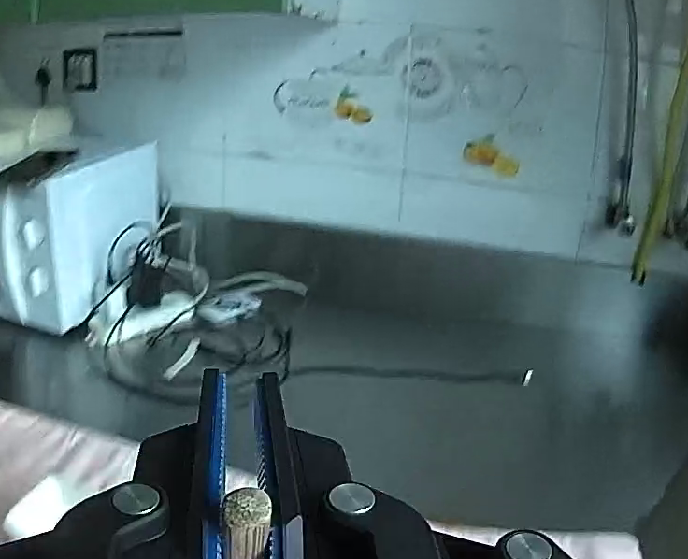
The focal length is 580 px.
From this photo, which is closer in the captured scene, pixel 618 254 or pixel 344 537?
pixel 344 537

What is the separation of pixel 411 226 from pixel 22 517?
2.669ft

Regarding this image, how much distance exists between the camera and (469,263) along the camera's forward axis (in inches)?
39.23

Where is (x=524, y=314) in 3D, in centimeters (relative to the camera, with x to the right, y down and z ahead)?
(32.8, 6.5, 100.5)

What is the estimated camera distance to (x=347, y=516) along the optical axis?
79 mm

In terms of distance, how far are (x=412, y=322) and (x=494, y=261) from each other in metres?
0.179

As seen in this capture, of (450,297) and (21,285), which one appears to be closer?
(21,285)

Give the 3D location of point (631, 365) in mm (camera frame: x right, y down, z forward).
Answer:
(494, 147, 887)

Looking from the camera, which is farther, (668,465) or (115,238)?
(115,238)

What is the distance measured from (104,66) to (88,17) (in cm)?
37.7

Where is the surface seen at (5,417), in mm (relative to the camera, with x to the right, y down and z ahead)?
(-394, 172, 586)

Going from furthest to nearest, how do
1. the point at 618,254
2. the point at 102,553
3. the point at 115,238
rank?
the point at 618,254 > the point at 115,238 > the point at 102,553

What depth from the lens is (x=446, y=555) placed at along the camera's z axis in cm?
7.5

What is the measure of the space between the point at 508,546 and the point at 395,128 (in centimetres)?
92.8

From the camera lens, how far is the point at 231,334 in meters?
0.875

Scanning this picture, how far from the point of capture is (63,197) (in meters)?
0.729

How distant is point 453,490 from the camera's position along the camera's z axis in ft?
1.980

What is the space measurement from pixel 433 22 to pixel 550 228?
1.304ft

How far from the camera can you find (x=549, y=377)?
2.767ft

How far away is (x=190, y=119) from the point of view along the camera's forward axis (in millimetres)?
1010

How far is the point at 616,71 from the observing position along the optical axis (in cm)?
83.7

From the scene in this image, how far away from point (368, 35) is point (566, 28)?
334 millimetres

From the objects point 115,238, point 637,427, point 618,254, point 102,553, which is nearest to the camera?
point 102,553
